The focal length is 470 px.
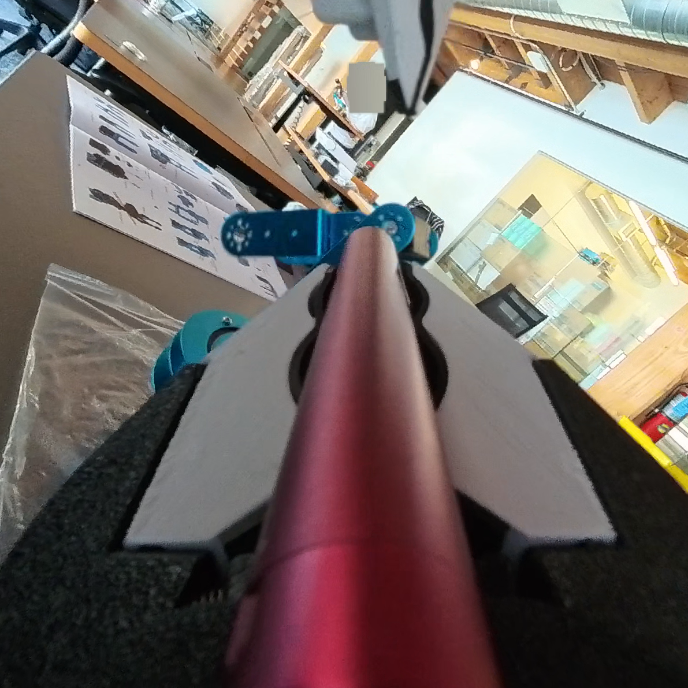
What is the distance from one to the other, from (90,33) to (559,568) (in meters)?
1.292

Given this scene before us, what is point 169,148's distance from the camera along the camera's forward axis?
750mm

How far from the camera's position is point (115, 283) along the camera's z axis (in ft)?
1.296

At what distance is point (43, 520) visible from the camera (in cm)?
7.0

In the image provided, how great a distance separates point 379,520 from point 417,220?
19.4 cm

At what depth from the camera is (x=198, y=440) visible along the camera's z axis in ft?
0.263

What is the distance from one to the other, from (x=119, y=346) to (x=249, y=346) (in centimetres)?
27.7

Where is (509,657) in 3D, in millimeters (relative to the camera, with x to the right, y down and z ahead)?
(17, 32, 49)

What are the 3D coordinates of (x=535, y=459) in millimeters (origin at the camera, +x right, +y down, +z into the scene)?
(31, 18, 73)

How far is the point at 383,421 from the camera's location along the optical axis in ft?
0.214

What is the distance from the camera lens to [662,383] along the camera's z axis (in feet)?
7.633

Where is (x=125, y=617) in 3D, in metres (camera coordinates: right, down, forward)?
(-0.025, 0.032, 0.059)

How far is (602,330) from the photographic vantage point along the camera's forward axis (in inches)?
167.99

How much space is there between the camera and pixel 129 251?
17.61 inches

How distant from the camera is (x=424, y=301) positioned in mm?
112
